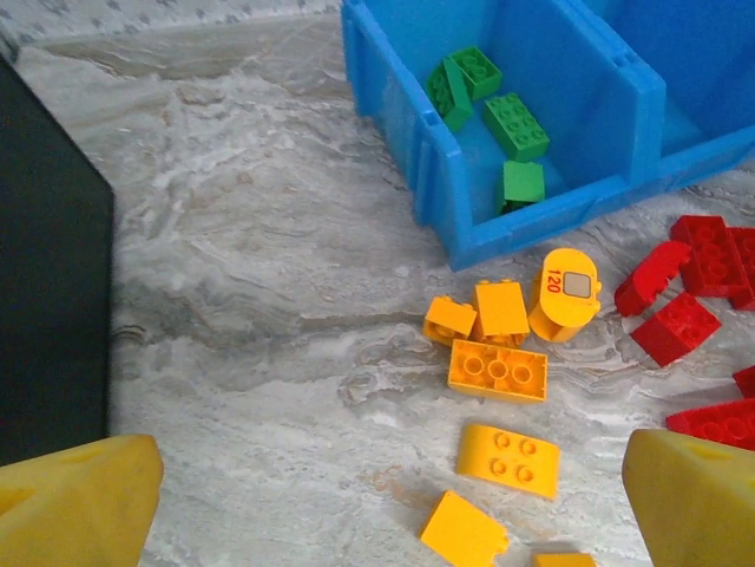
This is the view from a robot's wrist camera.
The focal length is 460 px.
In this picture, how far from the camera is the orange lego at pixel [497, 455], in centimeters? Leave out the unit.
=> 28.7
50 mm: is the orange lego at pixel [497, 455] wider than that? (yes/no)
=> No
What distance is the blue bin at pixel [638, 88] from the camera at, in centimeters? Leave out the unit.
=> 30.1
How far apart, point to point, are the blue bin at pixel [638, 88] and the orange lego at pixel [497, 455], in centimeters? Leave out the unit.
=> 25.5
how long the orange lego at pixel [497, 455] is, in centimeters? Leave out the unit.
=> 6.1
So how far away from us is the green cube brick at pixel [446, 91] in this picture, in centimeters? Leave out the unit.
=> 42.0
